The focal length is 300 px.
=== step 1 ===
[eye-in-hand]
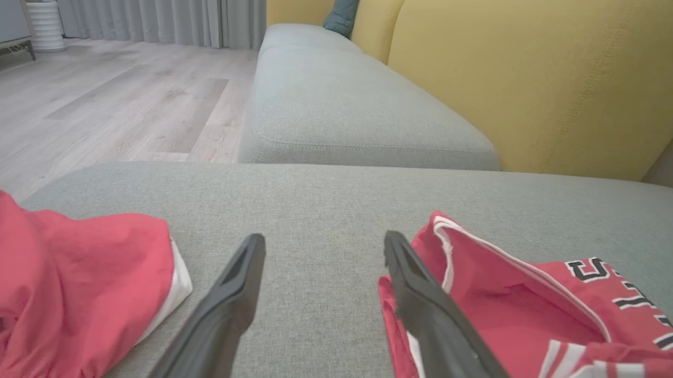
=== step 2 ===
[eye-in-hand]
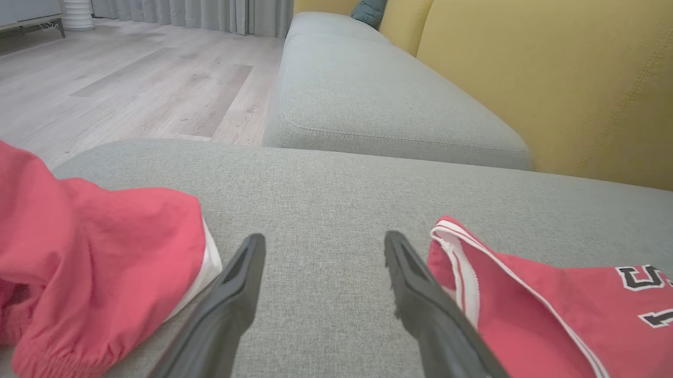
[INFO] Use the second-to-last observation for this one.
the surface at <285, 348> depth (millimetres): 182
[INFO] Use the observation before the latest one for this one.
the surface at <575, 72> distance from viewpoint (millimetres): 579
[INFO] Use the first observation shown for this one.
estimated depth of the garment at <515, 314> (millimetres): 198
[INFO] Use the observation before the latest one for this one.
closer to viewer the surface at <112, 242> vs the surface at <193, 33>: surface at <112, 242>
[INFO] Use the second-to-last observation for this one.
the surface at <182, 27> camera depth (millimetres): 3163
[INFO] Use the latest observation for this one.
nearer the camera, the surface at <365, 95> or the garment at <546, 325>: garment at <546, 325>
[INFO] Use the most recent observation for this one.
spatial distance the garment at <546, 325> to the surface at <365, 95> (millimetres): 566
